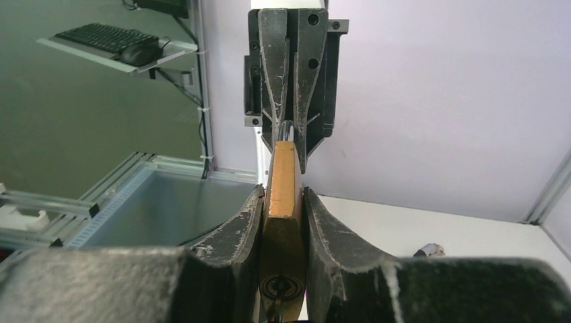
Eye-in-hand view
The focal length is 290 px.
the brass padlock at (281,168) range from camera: 12.1 cm.
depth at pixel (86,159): 147.6 cm.
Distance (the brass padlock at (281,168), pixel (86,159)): 170.2 cm.
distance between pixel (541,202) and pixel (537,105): 31.0 cm.
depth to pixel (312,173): 93.0 cm.
